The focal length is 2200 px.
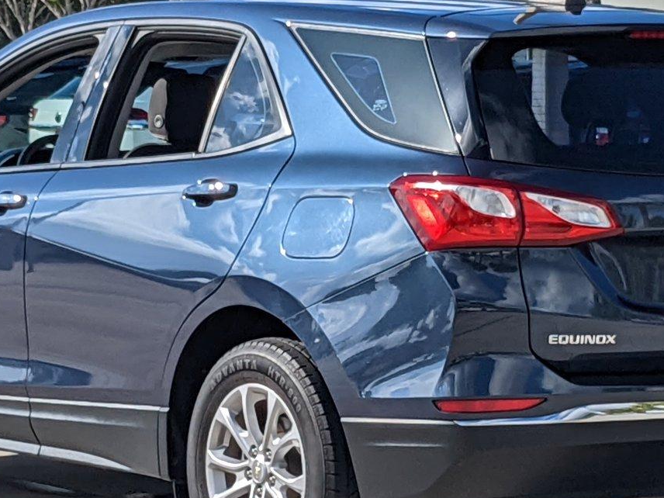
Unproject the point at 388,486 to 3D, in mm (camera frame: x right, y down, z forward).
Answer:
(150, 632, 5835)

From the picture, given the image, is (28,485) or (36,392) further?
(28,485)

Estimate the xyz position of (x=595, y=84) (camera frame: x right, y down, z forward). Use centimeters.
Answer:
(72, -45, 600)

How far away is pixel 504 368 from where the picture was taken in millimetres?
5688

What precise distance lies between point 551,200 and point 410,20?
2.42ft

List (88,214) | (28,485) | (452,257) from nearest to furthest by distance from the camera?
(452,257) → (88,214) → (28,485)

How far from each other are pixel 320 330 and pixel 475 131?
26.7 inches

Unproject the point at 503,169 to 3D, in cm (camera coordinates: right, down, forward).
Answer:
(44, -21, 574)

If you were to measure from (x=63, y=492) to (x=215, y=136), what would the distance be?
2.13 meters

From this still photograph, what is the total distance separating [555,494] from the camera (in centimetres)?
581

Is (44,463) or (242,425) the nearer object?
(242,425)

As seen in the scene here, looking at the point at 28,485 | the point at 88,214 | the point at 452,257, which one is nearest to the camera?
the point at 452,257

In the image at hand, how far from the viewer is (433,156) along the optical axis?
582cm

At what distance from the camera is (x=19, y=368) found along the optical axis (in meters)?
7.05

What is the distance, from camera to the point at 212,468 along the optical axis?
20.9 ft

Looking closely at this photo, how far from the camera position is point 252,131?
21.0 feet

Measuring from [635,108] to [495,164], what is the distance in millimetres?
505

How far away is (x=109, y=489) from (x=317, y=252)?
251cm

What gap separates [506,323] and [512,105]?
61 cm

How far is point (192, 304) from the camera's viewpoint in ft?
20.7

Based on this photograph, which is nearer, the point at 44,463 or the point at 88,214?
the point at 88,214

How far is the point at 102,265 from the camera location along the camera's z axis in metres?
6.65

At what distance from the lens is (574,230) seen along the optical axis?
5737 mm
